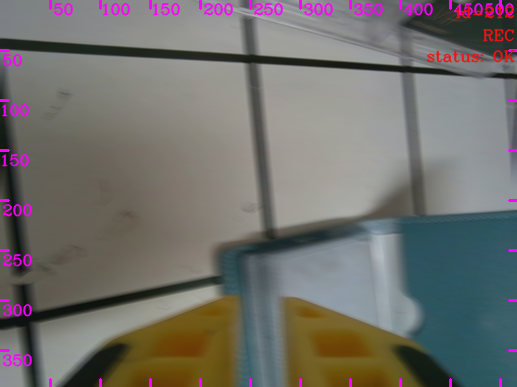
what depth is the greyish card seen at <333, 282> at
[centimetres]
15

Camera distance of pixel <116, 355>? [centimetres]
6

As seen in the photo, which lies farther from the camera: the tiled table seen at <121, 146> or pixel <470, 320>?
pixel <470, 320>

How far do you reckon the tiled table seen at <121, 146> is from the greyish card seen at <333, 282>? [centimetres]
11

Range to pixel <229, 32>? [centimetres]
15

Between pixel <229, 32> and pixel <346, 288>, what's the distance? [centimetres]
13

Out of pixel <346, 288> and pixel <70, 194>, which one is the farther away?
pixel <346, 288>

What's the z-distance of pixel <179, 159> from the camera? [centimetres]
14

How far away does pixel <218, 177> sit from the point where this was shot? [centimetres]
14

